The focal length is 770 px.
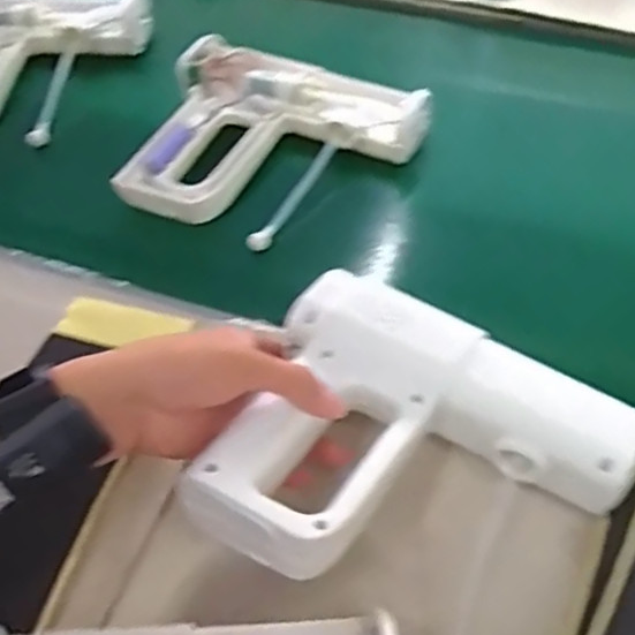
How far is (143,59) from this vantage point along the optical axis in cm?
77.5

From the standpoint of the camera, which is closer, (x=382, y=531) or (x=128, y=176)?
(x=382, y=531)

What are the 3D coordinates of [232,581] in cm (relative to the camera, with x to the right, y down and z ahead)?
(-5.0, 15.5, 44.8)

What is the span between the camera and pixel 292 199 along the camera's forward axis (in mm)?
617

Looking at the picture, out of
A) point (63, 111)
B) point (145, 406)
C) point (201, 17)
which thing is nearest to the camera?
point (145, 406)

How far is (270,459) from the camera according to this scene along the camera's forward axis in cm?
40.2

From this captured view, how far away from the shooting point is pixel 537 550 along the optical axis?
16.80 inches

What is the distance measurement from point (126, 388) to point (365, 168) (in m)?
0.337

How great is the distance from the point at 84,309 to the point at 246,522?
248 mm

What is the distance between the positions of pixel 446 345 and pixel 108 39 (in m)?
0.500

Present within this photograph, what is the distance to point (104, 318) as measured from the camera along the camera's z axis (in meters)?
0.559

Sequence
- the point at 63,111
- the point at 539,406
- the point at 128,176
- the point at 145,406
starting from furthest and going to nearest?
the point at 63,111, the point at 128,176, the point at 539,406, the point at 145,406

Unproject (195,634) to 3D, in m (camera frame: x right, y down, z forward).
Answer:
(-0.065, 0.169, 0.407)

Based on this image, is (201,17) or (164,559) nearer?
(164,559)

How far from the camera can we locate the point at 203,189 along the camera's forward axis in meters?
0.611

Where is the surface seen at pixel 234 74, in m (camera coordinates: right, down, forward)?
(-0.076, -0.222, 0.705)

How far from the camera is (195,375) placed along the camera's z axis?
0.399 meters

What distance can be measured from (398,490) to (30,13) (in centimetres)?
60.7

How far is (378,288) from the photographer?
0.462 meters

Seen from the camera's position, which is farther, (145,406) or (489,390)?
(489,390)

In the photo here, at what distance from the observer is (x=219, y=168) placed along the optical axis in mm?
627

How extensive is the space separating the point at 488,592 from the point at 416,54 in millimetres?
523

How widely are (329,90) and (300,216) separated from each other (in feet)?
0.413
